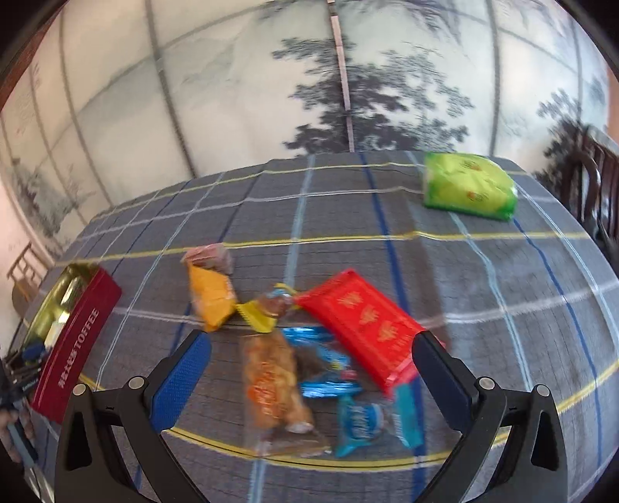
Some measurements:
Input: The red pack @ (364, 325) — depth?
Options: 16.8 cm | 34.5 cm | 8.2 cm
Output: 16.8 cm
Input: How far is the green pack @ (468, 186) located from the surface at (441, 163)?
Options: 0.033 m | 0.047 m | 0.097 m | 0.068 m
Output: 0.047 m
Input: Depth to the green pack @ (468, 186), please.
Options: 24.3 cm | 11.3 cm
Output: 24.3 cm
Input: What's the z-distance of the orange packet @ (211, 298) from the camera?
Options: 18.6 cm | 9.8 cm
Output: 18.6 cm
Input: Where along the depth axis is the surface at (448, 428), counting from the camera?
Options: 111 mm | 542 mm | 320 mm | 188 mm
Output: 111 mm
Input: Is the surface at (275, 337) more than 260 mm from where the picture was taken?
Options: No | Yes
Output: No
